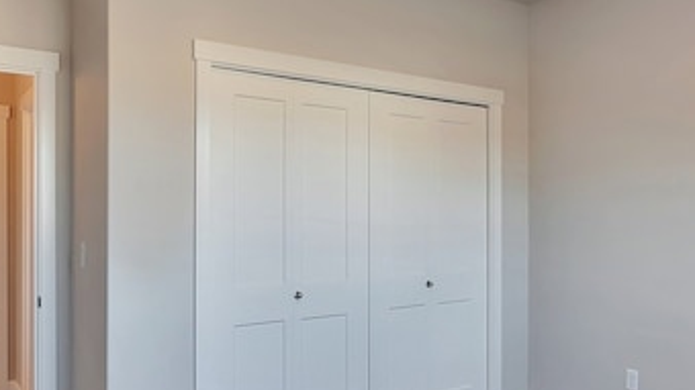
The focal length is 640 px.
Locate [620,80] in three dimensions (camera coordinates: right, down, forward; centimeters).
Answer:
(156, -65, 346)

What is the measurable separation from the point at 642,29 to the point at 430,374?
229 centimetres

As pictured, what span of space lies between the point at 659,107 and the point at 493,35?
114 cm

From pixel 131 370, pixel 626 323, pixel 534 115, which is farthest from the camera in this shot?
pixel 534 115

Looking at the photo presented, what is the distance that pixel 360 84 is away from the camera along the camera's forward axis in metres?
3.40

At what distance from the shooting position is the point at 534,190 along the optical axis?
4.00 m

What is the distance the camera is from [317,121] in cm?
328

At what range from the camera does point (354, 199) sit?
3.41 meters

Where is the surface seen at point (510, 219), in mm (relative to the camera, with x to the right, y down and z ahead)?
(1045, 157, 3964)

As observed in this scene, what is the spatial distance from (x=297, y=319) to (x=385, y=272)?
57cm

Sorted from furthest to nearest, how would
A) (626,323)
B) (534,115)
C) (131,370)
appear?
(534,115) > (626,323) > (131,370)

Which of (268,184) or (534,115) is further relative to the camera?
(534,115)

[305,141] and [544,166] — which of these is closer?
[305,141]

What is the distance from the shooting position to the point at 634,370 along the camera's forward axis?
3.35 meters

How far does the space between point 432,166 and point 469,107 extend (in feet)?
1.52

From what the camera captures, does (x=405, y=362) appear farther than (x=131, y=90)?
Yes

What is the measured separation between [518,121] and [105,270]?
2.56 m

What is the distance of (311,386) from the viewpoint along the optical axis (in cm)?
325

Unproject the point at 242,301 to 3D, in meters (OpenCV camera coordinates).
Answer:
(-0.48, 0.50, 3.07)

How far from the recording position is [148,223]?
2815mm

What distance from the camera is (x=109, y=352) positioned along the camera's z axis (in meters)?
2.74

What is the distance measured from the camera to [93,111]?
2957mm

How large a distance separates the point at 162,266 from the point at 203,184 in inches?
15.5
